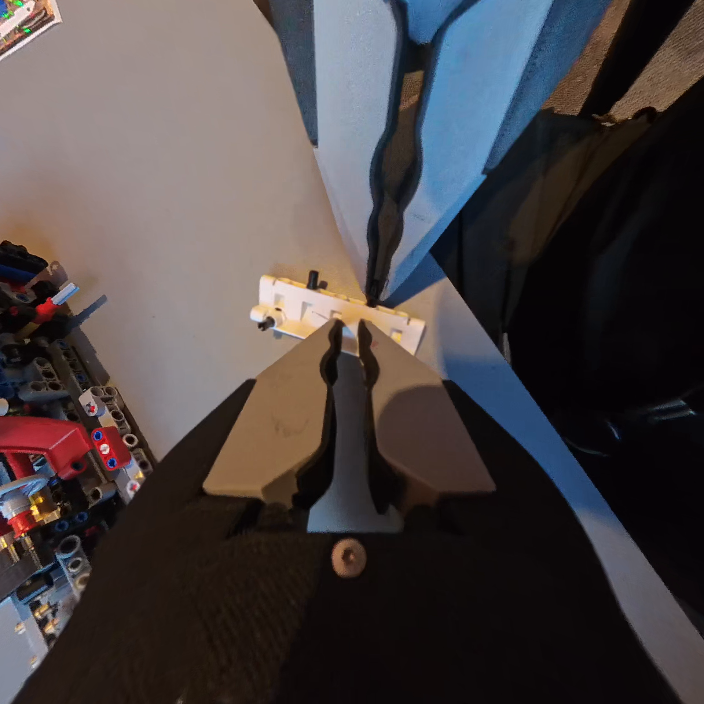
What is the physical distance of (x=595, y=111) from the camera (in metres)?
0.360

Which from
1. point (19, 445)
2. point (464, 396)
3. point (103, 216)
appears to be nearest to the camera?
point (464, 396)

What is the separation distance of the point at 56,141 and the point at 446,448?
11.77 inches

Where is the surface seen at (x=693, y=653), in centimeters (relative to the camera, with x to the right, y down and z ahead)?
(14.3, 12.7, 12.4)

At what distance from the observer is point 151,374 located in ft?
0.569

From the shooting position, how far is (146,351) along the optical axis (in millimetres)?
175

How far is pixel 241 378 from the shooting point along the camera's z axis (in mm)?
165

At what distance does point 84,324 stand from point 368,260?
182 mm

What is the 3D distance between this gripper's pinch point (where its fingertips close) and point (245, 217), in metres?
0.091

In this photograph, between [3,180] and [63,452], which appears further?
[3,180]

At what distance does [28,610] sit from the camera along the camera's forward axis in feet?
0.437

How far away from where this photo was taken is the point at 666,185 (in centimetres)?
14.2

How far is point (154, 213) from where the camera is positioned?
0.181 metres

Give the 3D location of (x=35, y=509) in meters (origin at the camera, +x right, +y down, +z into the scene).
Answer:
(-0.156, 0.078, 0.145)

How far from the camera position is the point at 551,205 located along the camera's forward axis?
0.237 m

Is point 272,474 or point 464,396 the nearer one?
point 272,474

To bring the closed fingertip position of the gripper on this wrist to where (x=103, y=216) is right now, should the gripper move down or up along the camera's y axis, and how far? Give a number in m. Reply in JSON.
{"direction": "up", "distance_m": 0.071}

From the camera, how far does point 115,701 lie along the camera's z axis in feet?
0.120

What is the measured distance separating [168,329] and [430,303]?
5.92 inches

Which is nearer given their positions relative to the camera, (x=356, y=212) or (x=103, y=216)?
(x=356, y=212)

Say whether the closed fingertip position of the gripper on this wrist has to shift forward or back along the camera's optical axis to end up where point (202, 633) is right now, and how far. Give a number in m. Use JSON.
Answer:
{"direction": "back", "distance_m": 0.110}

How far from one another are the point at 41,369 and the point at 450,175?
22.5 centimetres

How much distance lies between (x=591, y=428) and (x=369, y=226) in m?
0.164

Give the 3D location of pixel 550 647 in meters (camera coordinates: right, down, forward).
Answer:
(0.027, 0.041, 0.041)

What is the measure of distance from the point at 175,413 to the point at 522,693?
18.0 cm

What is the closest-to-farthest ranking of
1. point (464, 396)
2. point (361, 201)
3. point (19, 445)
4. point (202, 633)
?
point (202, 633) → point (464, 396) → point (361, 201) → point (19, 445)

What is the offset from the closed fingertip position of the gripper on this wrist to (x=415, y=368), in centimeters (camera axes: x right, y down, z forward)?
(2.2, 2.1, -5.2)
